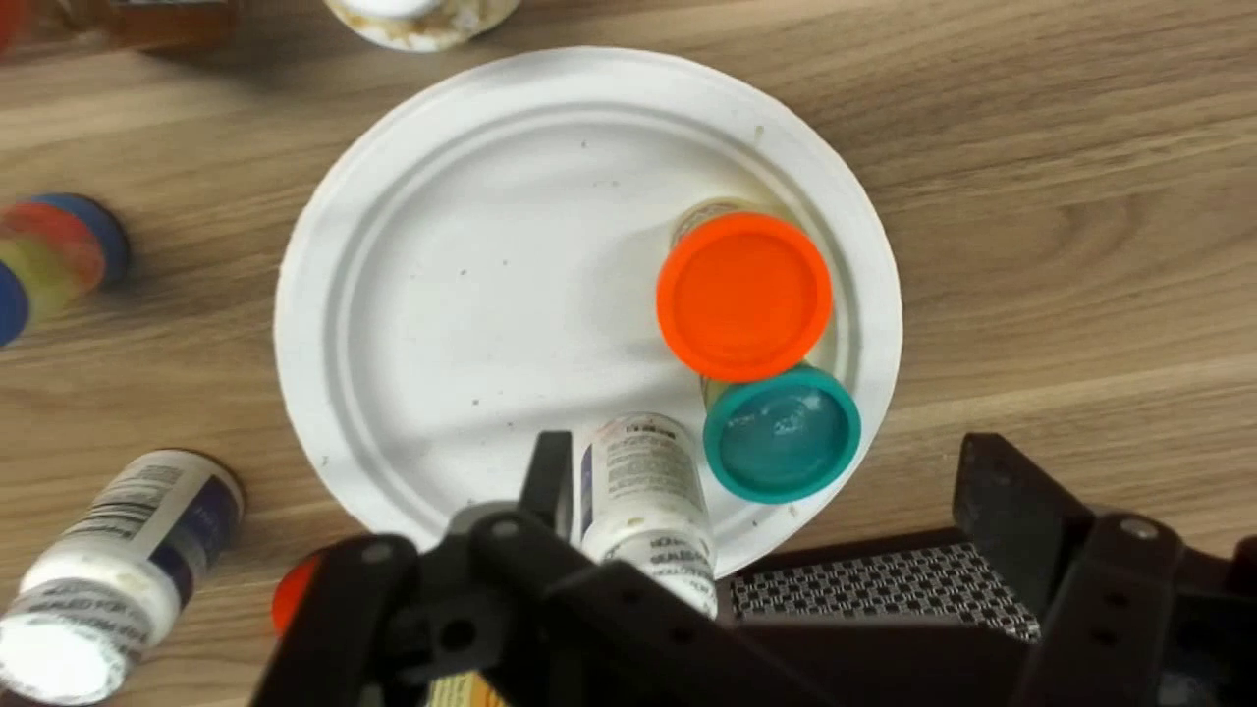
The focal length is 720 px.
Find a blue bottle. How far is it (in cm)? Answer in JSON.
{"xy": [62, 254], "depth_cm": 21.3}
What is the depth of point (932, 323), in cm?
27.9
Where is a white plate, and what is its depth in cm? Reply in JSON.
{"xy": [462, 314], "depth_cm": 26.0}
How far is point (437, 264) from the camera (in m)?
0.249
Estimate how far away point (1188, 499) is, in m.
0.329
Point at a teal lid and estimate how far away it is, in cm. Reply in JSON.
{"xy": [782, 434], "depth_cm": 23.7}
